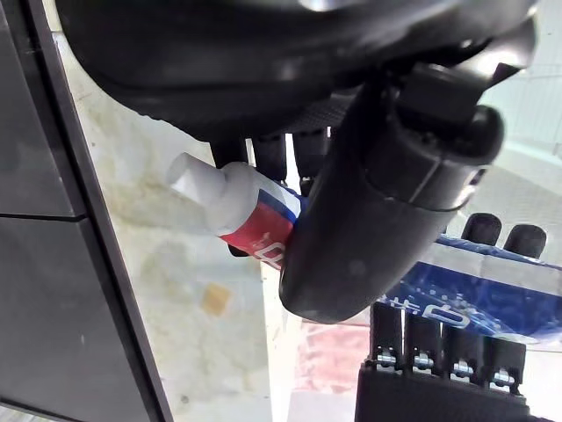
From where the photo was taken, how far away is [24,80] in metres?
0.215

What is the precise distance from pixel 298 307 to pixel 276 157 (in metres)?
0.061

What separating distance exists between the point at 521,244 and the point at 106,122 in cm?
30.8

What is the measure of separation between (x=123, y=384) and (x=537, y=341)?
44.0 centimetres

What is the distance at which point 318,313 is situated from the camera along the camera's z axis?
8.9 cm

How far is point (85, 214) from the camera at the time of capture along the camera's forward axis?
0.861 feet

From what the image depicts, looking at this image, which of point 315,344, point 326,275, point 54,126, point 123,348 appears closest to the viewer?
point 326,275

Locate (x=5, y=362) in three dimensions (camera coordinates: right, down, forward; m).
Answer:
(-0.450, 0.218, 0.403)

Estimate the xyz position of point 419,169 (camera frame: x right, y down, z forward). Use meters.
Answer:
(0.023, -0.010, 0.050)

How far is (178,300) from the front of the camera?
10.70 inches

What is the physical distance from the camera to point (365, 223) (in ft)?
0.202

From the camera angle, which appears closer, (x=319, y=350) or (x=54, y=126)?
(x=54, y=126)

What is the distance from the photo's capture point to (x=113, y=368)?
34.3cm

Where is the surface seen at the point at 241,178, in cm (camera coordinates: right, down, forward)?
(-1.9, -1.6, 9.6)

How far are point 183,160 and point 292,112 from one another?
5.1cm

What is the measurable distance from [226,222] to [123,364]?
1.162 ft

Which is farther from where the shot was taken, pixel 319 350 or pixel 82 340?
pixel 319 350

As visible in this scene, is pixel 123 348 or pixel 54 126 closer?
pixel 54 126

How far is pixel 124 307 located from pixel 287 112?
32.4 centimetres

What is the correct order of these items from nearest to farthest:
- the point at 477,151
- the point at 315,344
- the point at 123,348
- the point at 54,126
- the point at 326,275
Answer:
the point at 477,151 → the point at 326,275 → the point at 54,126 → the point at 123,348 → the point at 315,344

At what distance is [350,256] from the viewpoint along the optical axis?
68 mm

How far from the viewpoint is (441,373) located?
0.155 m

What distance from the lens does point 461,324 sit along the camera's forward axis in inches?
4.58
